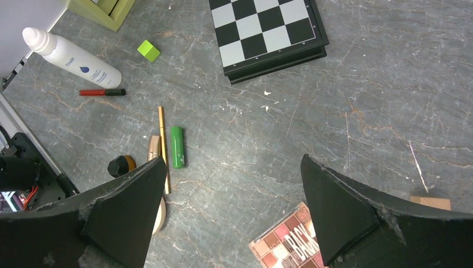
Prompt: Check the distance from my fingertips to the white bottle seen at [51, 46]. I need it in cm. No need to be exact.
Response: About 35 cm

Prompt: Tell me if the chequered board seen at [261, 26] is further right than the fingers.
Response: Yep

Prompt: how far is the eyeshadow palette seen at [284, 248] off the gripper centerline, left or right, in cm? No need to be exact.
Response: 7 cm right

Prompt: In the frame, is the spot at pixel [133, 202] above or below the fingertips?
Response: Below

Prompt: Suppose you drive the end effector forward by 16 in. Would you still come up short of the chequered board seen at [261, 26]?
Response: Nope

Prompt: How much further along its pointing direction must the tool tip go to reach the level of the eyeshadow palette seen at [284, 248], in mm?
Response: About 7 mm

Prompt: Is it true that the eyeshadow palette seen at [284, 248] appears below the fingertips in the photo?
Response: Yep

